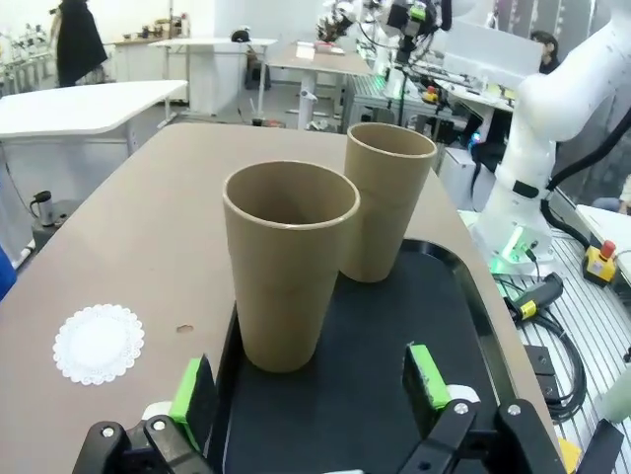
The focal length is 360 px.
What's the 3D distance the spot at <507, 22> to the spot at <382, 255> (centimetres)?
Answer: Around 532.2 cm.
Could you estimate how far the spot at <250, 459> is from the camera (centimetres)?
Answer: I'd say 22.2 cm.
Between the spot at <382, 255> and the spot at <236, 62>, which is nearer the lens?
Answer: Should be the spot at <382, 255>.
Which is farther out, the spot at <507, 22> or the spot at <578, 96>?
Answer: The spot at <507, 22> is further.
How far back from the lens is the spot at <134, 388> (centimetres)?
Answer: I'd say 25.4 cm.
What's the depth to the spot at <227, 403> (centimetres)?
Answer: 25.4 cm from the camera.
